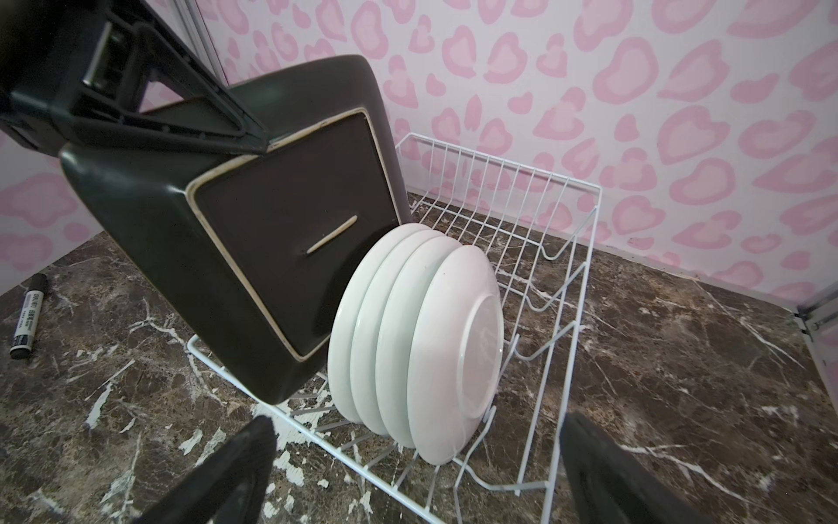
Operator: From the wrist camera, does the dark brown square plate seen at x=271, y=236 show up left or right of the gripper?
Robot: left
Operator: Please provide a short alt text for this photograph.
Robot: A gripper holds a dark square dish beside four white plates standing in a white wire rack.
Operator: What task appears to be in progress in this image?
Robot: Placing dishes in a rack
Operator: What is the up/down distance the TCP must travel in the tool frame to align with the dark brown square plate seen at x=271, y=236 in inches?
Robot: up 0.6 inches
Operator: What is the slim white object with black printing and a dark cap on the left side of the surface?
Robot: A marker pen
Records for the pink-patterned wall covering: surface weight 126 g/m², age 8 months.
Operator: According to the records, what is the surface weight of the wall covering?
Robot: 126 g/m²
